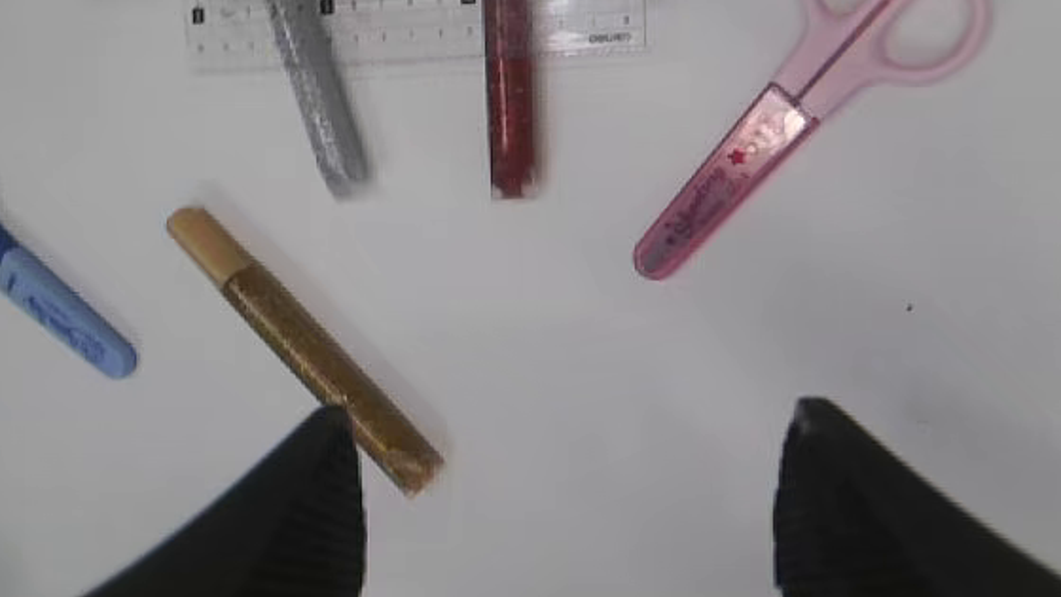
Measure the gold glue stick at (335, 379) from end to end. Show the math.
Physical size ≈ 13.0 cm
Edges: (180, 210), (427, 480)
Size in the image = √((427 - 180)² + (480 - 210)²) = 366 px
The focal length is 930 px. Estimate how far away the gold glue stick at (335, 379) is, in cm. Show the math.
Depth = focal length × physical size / size in the image = 930 × 13.0 / 366 = 33.0 cm
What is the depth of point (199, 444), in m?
0.355
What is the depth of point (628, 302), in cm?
29.3
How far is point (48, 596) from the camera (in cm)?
39.2
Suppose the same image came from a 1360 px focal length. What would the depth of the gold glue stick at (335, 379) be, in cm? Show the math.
Depth = focal length × physical size / size in the image = 1360 × 13.0 / 366 = 48.3 cm
